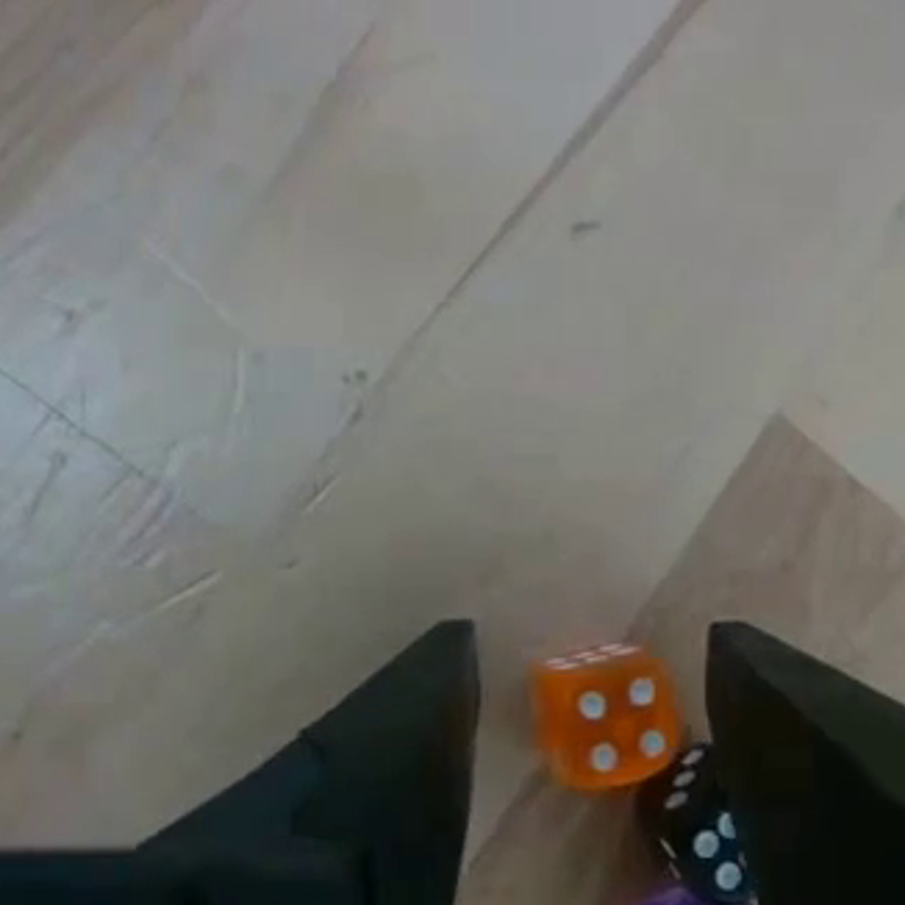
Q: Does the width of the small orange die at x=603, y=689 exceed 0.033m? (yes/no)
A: no
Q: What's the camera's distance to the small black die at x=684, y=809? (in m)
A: 0.106m
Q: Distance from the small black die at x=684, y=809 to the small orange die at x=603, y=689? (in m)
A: 0.019m
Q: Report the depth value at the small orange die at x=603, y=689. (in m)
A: 0.100m
